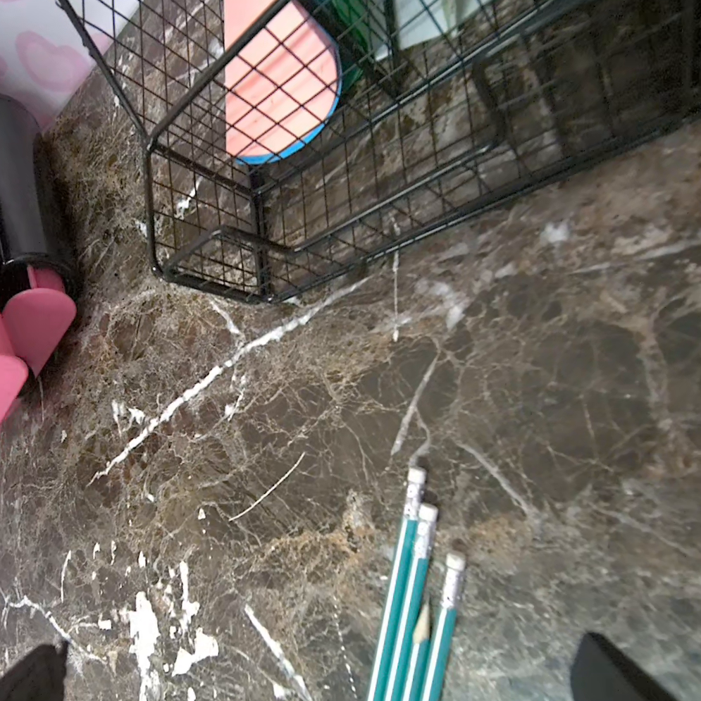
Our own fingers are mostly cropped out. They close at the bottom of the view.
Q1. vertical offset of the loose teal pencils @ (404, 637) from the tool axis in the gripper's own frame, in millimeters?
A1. down: 81 millimeters

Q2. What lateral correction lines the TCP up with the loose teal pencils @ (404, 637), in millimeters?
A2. right: 41 millimeters

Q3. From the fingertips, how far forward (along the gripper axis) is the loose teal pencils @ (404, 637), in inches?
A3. 2.9 inches

